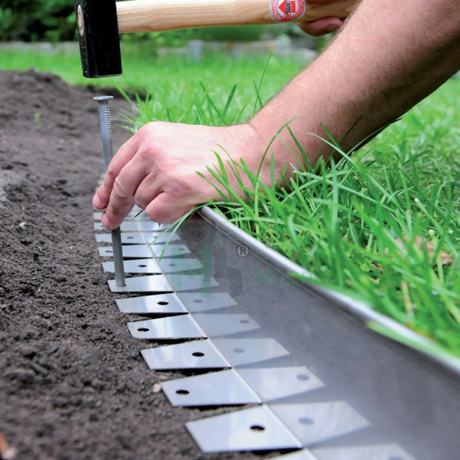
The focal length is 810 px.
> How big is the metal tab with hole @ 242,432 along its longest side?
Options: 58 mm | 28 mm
58 mm
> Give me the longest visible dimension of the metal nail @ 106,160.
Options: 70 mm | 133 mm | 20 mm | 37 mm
133 mm
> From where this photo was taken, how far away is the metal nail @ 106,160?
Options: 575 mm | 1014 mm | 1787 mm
575 mm
